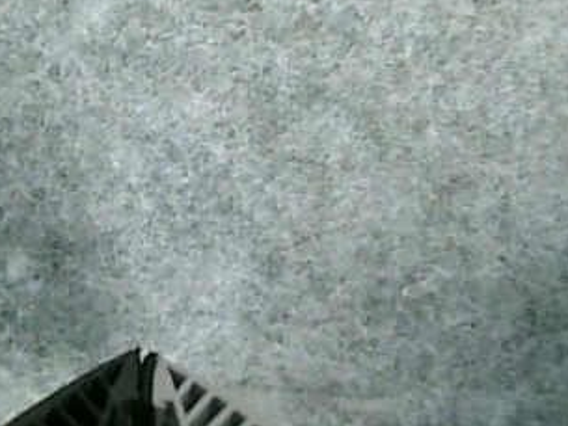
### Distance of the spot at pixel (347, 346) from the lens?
0.135m

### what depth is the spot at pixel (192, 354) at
0.129m

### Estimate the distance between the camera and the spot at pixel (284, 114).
0.131m

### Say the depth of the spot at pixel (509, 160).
0.140m

